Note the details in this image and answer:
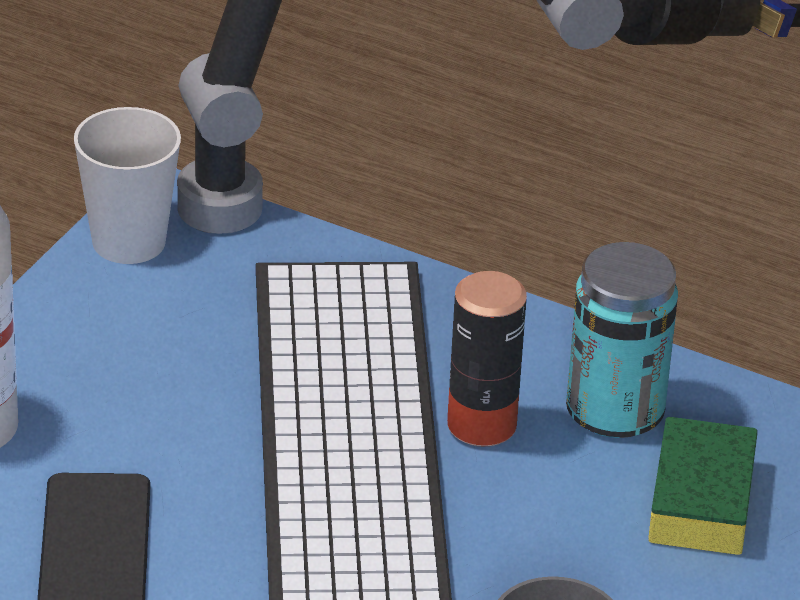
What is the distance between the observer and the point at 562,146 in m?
4.292

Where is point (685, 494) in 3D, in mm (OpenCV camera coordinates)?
(209, 142, 2496)

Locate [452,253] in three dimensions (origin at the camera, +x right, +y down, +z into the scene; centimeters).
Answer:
(6.3, -5.6, 411.0)

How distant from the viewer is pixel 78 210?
415.0cm

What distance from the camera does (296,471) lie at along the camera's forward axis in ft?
8.296

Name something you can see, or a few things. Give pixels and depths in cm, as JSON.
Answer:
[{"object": "keyboard", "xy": [348, 434], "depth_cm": 256.8}, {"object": "jar", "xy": [622, 340], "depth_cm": 253.2}]

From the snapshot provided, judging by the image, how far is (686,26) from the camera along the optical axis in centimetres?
271.5

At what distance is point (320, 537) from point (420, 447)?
12.5cm

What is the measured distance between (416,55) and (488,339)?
1.957 metres

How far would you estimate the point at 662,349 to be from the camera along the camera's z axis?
255.2cm

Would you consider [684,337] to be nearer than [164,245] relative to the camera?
No

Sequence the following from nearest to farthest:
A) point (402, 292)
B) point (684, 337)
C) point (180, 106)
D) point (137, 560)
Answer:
1. point (137, 560)
2. point (402, 292)
3. point (684, 337)
4. point (180, 106)

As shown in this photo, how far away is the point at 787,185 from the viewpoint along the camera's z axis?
4245mm

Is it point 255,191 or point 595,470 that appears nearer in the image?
point 595,470

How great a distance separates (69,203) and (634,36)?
156.7 centimetres

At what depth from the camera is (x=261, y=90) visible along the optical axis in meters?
4.364

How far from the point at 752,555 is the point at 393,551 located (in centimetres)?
26.6

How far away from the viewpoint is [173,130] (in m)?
2.718
